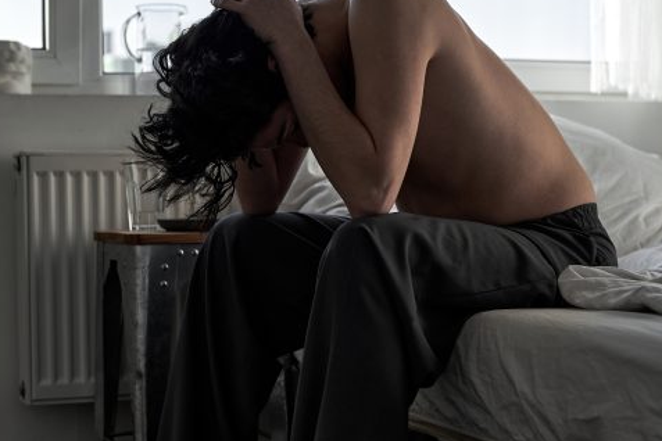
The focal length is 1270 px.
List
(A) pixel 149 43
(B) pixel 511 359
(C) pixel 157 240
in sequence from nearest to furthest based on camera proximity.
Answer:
(B) pixel 511 359, (C) pixel 157 240, (A) pixel 149 43

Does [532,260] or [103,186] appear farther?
[103,186]

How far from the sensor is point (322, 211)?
95.8 inches

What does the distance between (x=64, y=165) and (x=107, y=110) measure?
19 cm

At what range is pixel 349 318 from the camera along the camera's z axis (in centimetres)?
155

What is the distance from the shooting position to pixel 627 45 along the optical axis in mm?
3040

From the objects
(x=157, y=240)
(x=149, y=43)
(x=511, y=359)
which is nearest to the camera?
(x=511, y=359)

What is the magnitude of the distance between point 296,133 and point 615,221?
3.17 ft

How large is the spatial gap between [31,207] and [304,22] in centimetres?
94

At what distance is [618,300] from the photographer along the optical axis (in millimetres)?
1674

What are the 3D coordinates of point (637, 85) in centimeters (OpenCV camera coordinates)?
(72, -32, 305)

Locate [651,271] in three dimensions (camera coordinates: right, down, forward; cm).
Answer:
(46, 7, 183)

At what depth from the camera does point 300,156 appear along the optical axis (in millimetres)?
2078

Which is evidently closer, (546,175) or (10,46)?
(546,175)

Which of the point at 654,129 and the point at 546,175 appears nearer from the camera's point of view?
the point at 546,175

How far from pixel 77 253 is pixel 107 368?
0.86 feet

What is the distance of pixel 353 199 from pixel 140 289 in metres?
0.70

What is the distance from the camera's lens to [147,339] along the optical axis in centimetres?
229

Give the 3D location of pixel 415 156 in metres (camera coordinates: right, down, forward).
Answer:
(0.12, -0.09, 1.88)

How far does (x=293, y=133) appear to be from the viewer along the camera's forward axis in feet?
6.12

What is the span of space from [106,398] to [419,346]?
1.08 m

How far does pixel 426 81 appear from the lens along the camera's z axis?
1803 mm

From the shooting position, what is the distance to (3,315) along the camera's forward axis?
260cm
